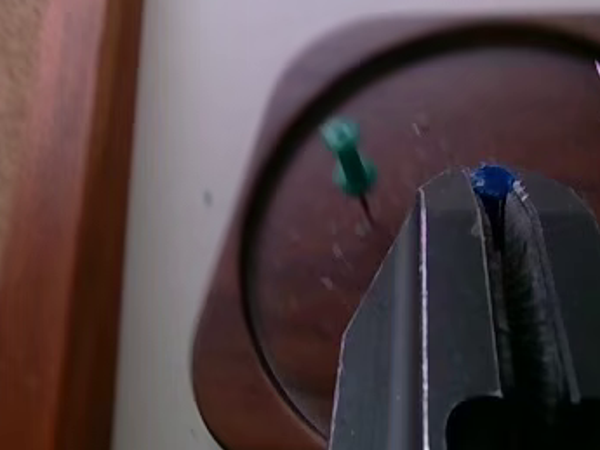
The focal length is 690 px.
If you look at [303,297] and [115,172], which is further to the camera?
[115,172]

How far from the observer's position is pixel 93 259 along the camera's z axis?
5.86 inches

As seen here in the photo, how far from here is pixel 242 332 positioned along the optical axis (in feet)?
0.412

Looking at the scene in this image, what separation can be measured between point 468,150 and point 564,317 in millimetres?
73

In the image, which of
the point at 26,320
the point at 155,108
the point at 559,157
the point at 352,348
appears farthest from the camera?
the point at 155,108

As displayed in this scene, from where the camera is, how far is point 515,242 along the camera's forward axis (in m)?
0.074

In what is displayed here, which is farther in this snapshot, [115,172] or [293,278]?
[115,172]

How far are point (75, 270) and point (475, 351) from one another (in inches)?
4.07

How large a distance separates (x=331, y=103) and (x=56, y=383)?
7.5 cm

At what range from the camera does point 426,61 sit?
14.1cm

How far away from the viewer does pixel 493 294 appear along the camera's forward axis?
0.222ft

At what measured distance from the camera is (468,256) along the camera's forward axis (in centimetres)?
7.1

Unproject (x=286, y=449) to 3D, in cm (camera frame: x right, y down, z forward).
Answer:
(-0.2, 3.6, 11.4)

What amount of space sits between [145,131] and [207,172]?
22mm

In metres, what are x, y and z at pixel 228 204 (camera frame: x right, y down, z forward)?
(-0.015, -0.005, 0.148)

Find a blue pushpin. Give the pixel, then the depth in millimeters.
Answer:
(491, 183), 91 millimeters

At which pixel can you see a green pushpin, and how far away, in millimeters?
(348, 155), 131 millimeters

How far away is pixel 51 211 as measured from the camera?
15.2 centimetres

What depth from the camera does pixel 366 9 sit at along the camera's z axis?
0.153 m

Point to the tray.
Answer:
(432, 124)
